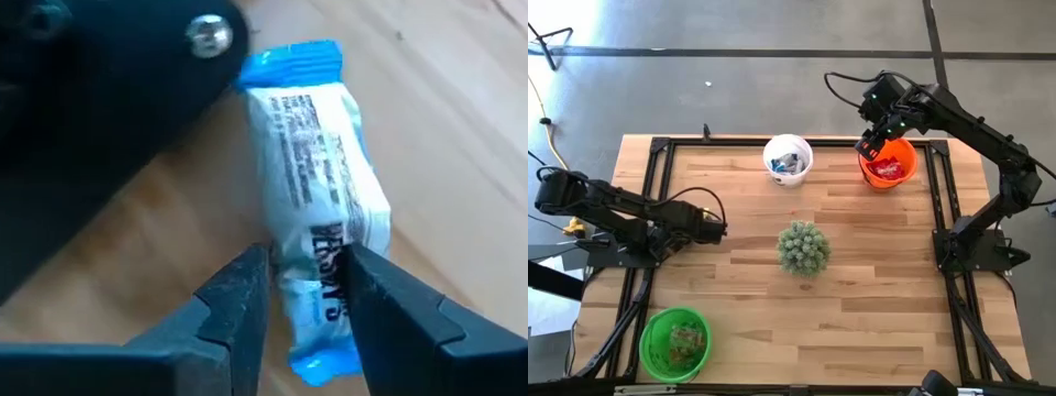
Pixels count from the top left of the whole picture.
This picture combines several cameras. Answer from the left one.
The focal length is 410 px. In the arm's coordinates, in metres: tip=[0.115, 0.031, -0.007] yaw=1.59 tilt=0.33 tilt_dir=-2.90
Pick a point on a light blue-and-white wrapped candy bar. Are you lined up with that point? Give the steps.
Light blue-and-white wrapped candy bar: pixel (312, 203)
Going straight down, the gripper lands at: (311, 265)
Offset right in the image ≈ 0.000 m
Offset up in the image ≈ 0.017 m
Image right, in the arm's axes = (cos(yaw), sin(yaw)) = (cos(1.59), sin(1.59)) = (-0.019, 1.000)
Image up, in the arm's axes = (-sin(yaw), cos(yaw)) = (-1.000, -0.019)
Move = offset right * image right + offset up * image up = 0.000 * (-0.019, 1.000) + 0.017 * (-1.000, -0.019) = (-0.017, 0.000) m
Target = tip + move = (0.115, 0.031) + (-0.017, 0.000) = (0.098, 0.031) m
Length of the move = sqrt((-0.017)^2 + 0.000^2) = 0.017 m
Lined up (within 0.02 m)? 0.017 < 0.02, so yes
